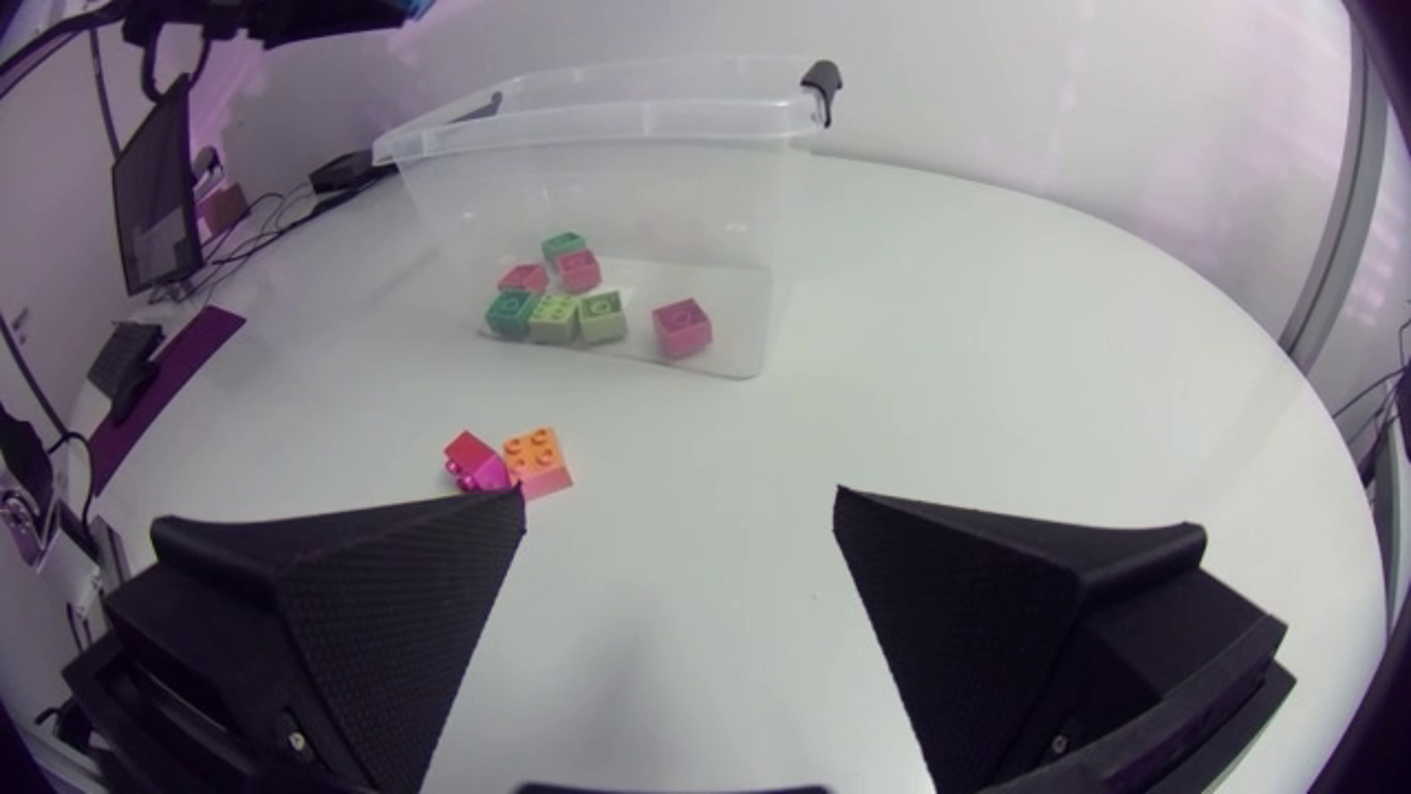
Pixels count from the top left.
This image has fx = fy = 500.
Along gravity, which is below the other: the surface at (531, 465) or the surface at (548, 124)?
The surface at (531, 465).
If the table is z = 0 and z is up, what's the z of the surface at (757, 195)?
13.1 cm.
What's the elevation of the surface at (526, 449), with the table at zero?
2.0 cm.
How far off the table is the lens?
22.2 cm.
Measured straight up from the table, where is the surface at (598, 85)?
16.1 cm.
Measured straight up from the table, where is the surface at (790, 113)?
17.4 cm.
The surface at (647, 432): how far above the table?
0.0 cm.
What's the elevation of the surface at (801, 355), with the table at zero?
0.0 cm.
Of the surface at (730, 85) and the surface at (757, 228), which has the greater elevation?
The surface at (730, 85).
